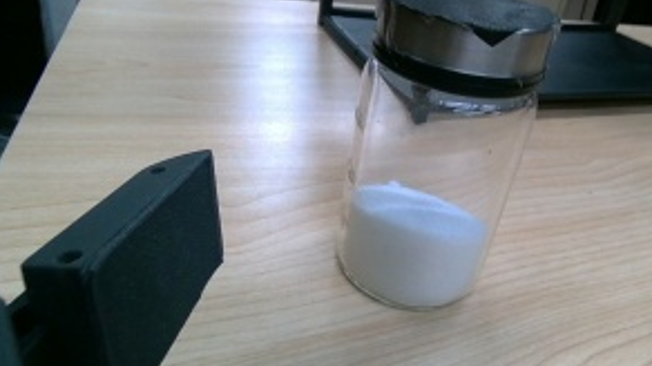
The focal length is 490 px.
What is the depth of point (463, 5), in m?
0.141
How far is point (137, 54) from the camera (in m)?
0.329
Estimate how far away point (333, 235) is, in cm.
20.3
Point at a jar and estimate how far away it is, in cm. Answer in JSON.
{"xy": [456, 68], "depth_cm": 13.2}
